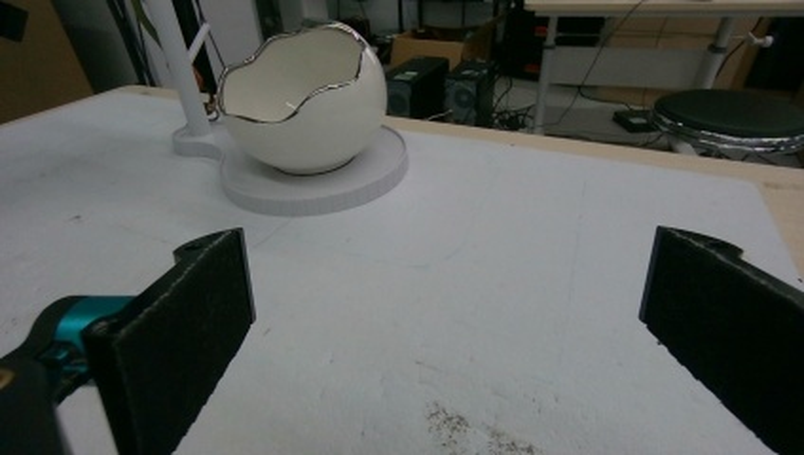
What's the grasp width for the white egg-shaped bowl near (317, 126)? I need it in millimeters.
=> around 120 mm
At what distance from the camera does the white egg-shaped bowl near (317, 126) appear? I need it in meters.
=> around 0.291 m
